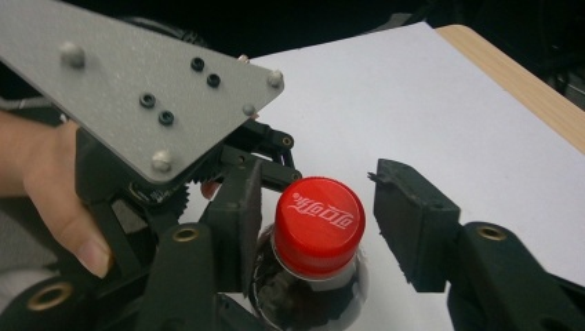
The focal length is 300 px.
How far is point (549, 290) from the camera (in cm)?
5.2
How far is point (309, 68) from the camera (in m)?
0.454
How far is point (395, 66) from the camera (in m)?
0.455
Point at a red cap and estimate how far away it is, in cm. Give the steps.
Pixel: (319, 221)
Edge pixels: (320, 177), (320, 277)
Span in the image = 277 - 177 = 100 px
Actual span ≈ 3.6 cm
Distance = focal length * actual span / span in the image = 300 * 3.6 / 100 = 10.8 cm
